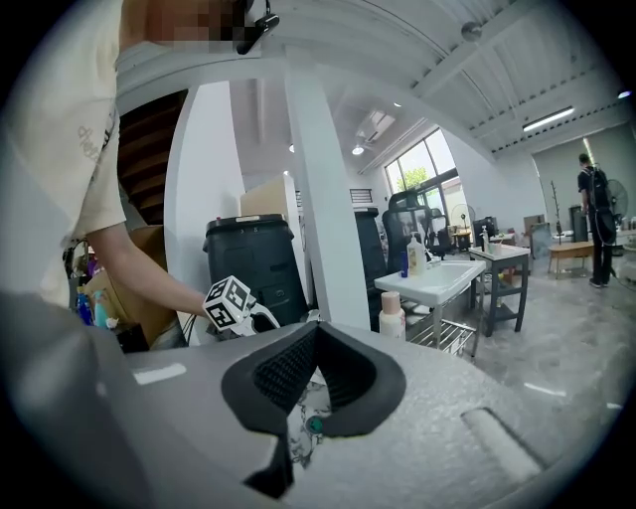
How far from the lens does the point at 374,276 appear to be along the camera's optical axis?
3.588 ft

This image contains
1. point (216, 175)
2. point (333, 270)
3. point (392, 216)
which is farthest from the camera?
point (216, 175)

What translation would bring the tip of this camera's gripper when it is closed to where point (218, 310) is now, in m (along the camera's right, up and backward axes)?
(-0.186, -0.063, -0.138)

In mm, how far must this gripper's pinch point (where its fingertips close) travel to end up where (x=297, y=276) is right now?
885

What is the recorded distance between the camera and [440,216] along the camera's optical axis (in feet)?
7.092

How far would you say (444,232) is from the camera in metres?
2.226

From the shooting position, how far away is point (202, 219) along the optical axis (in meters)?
0.989

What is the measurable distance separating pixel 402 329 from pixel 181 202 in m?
1.170

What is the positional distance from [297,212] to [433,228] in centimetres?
238.6

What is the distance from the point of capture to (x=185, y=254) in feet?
2.366

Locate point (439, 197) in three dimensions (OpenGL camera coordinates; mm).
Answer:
(3892, 1708, -3947)

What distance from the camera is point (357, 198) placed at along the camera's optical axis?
5738mm

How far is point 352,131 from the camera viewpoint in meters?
4.427

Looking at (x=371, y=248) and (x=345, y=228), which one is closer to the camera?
(x=345, y=228)

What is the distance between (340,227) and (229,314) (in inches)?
22.37

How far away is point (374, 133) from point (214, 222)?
5619 mm

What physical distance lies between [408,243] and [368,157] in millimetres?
5775

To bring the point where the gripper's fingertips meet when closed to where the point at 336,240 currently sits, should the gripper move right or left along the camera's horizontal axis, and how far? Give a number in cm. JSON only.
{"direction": "right", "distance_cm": 8.6}

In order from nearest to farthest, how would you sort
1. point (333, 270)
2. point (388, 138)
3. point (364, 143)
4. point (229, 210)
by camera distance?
point (333, 270)
point (229, 210)
point (388, 138)
point (364, 143)

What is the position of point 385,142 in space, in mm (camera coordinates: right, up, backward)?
(2433, 3969, -4598)

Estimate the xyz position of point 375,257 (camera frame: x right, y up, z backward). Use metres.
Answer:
(0.429, -0.059, -1.110)

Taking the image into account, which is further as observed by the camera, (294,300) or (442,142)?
(442,142)

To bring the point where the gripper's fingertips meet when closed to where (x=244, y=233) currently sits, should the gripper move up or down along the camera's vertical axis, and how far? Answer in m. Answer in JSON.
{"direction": "up", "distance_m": 0.151}

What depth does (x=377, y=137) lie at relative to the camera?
4693 millimetres

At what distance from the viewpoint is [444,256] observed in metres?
2.390

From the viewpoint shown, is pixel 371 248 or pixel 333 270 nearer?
pixel 333 270

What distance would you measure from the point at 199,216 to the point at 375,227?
1.357 meters
